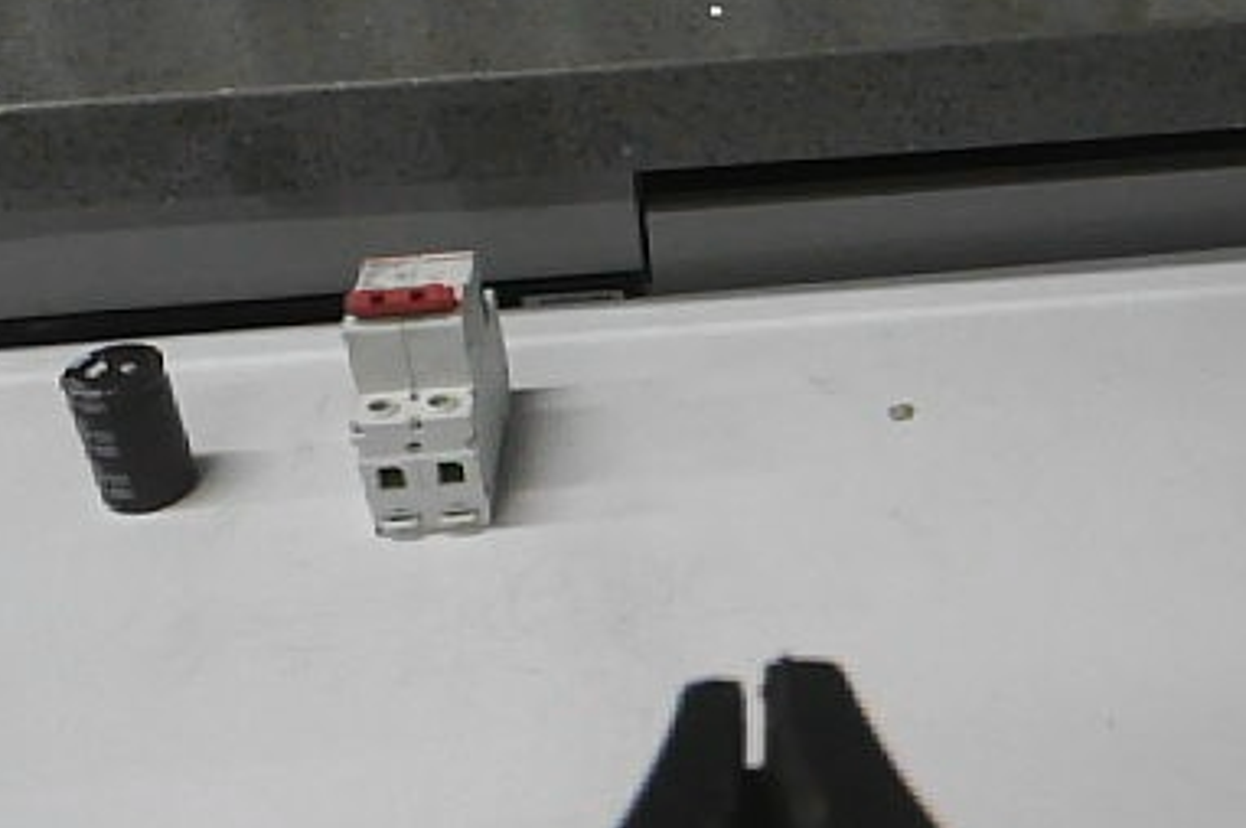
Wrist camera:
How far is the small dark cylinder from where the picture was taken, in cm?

48.5cm

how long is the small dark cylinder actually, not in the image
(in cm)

5.1cm

